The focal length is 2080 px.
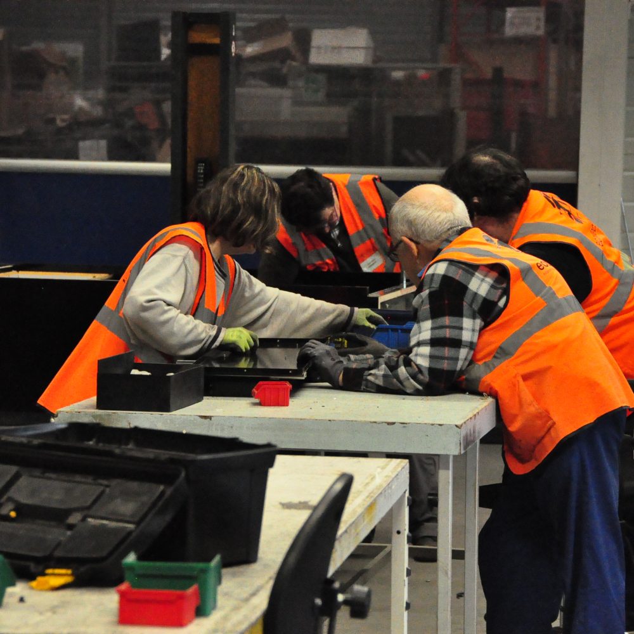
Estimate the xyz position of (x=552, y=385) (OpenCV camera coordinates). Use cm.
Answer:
(55, 16, 486)

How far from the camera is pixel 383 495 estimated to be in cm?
348

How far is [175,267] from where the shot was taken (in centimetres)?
566

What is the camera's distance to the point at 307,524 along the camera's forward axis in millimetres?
2439

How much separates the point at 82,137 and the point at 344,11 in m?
1.92

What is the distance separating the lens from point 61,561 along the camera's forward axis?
2492 mm

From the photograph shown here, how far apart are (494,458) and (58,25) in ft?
14.5

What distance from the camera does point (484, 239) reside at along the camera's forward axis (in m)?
5.14

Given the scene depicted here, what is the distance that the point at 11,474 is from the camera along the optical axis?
271 centimetres

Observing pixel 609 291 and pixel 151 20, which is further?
pixel 151 20

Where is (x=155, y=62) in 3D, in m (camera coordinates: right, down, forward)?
(-1.06, -1.67, 13.64)

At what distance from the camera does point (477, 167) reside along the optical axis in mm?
5945

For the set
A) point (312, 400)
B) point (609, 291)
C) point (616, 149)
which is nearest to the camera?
point (312, 400)

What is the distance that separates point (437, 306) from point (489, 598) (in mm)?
916

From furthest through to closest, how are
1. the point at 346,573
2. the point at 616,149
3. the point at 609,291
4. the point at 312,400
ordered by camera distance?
the point at 616,149 > the point at 346,573 > the point at 609,291 > the point at 312,400

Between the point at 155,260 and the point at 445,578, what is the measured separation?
1384 mm

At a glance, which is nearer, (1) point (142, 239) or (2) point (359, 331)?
(2) point (359, 331)

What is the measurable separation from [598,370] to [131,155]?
29.4 ft

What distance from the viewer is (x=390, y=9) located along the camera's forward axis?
13.2 m

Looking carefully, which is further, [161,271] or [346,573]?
[346,573]

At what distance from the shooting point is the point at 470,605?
5.65 metres

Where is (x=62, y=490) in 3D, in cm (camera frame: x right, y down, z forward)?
(-32, 22, 262)

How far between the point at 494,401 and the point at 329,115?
8621 millimetres
